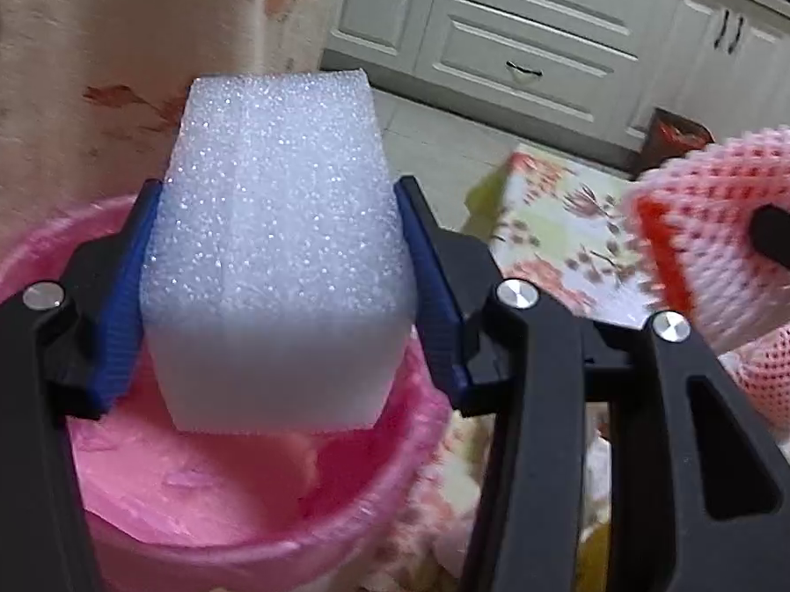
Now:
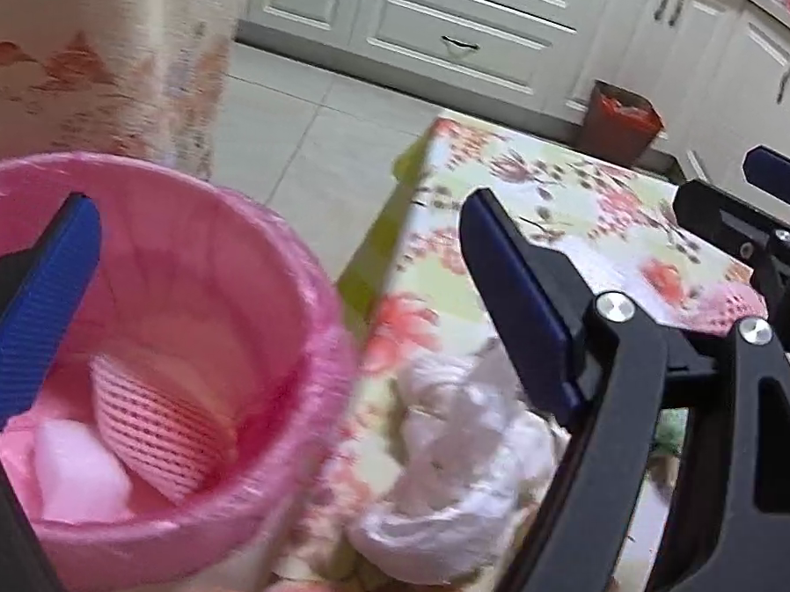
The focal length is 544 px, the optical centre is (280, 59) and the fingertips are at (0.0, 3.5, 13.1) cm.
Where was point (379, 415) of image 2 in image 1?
[463, 441]
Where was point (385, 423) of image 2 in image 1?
[469, 448]
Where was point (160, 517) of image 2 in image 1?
[283, 539]
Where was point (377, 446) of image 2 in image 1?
[460, 469]
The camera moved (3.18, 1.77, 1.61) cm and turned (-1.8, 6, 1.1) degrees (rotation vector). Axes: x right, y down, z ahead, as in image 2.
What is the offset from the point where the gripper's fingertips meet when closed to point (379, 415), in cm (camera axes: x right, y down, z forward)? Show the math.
Match in image 1: (463, 441)
Lens distortion: too large to triangulate
Estimated depth ≈ 26.5 cm
Right of the camera ≈ 5.8 cm
Down from the camera ≈ 20.8 cm
From the fingertips = (right, down, depth) − fingertips = (5.8, 20.8, 26.5) − (0.0, 3.5, 13.1) = (5.8, 17.3, 13.4) cm
Between the fingers? no
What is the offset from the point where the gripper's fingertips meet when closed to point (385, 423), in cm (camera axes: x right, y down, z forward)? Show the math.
Match in image 1: (469, 448)
Lens distortion: too large to triangulate
Estimated depth ≈ 26.1 cm
Right of the camera ≈ 6.2 cm
Down from the camera ≈ 21.2 cm
From the fingertips = (right, down, depth) − fingertips = (6.2, 21.2, 26.1) − (0.0, 3.5, 13.1) = (6.2, 17.7, 13.0) cm
Between the fingers? no
